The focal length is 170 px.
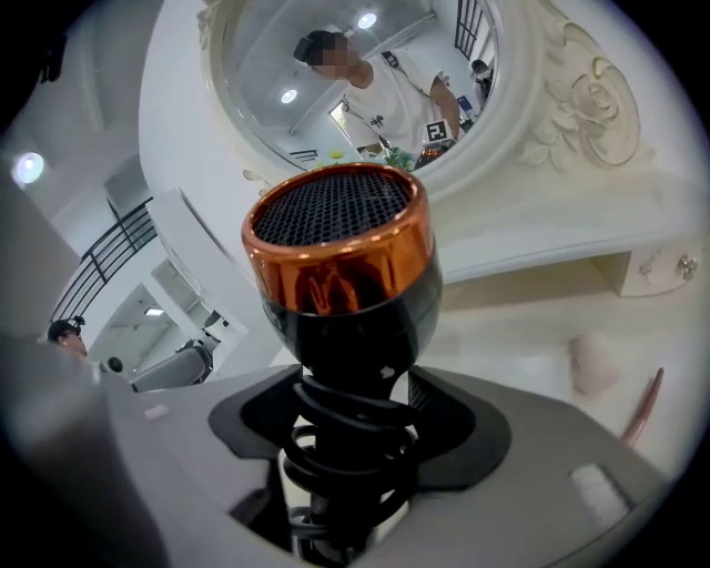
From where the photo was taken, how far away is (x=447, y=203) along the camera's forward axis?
0.652 ft

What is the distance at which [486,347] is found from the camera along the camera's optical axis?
16.8cm

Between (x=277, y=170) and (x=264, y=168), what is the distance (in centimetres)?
3.8

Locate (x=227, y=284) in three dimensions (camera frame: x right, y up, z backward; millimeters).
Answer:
(-850, -15, -981)

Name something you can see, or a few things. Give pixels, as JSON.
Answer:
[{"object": "hair dryer", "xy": [345, 265]}]

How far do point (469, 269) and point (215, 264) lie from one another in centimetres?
132.0

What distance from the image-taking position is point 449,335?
21.1 centimetres

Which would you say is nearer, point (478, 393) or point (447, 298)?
point (478, 393)

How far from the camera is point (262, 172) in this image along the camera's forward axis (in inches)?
11.23

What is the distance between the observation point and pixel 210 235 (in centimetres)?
93.6

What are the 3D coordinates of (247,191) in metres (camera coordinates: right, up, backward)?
(-0.260, 0.225, -0.344)

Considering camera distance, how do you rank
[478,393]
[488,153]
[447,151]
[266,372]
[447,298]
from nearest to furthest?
1. [478,393]
2. [266,372]
3. [488,153]
4. [447,151]
5. [447,298]

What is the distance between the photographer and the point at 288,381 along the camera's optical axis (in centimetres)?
8.7

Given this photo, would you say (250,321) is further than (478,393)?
Yes

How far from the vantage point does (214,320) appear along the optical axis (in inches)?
77.36

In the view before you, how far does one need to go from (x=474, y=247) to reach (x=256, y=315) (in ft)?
4.146

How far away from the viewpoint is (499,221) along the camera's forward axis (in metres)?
0.175
